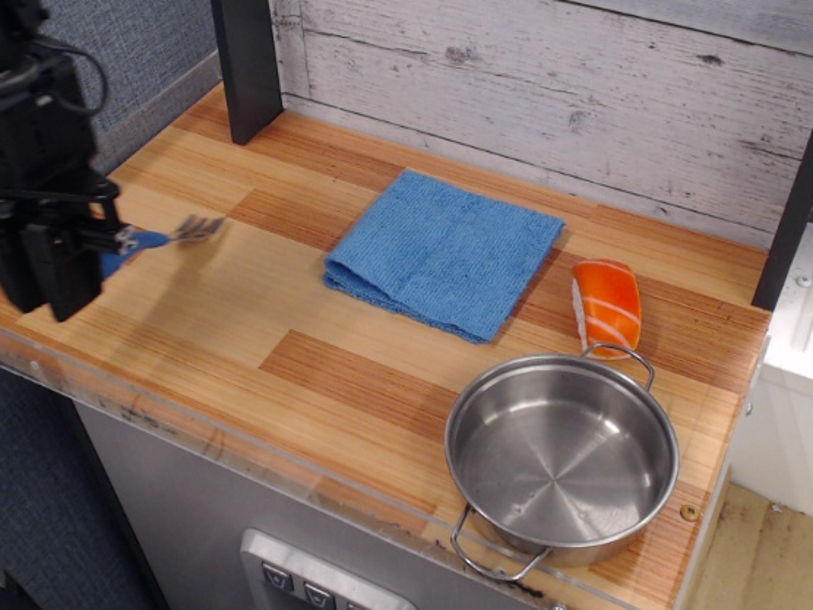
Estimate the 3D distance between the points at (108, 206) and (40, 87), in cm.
5.6
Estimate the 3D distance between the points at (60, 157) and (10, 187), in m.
0.03
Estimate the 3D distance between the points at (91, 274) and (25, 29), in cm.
11.0
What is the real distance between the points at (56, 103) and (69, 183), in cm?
3.6
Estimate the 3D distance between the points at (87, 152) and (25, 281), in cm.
6.6
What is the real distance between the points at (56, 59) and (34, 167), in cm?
4.6
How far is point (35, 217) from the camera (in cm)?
38.0
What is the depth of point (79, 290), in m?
0.40
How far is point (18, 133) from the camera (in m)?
0.35
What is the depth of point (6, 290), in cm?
39.9
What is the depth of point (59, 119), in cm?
37.3
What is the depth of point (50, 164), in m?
0.37
